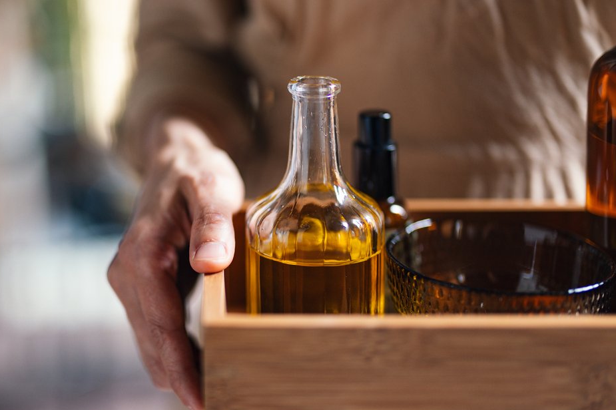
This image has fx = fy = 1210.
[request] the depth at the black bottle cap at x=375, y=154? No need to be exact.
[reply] From the lens, the black bottle cap at x=375, y=154 is about 65 cm away.
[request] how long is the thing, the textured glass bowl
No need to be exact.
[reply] At its longest, the textured glass bowl measures roughly 12 cm.
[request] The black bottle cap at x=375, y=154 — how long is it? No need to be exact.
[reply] A ruler laid along the black bottle cap at x=375, y=154 would read about 5 cm.
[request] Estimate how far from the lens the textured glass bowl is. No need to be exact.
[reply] The range from the camera to the textured glass bowl is 64 cm.
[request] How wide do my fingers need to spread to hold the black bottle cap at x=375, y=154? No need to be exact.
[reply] The real-world width of the black bottle cap at x=375, y=154 is close to 2 cm.
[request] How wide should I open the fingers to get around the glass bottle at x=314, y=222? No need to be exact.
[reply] The true width of the glass bottle at x=314, y=222 is 7 cm.
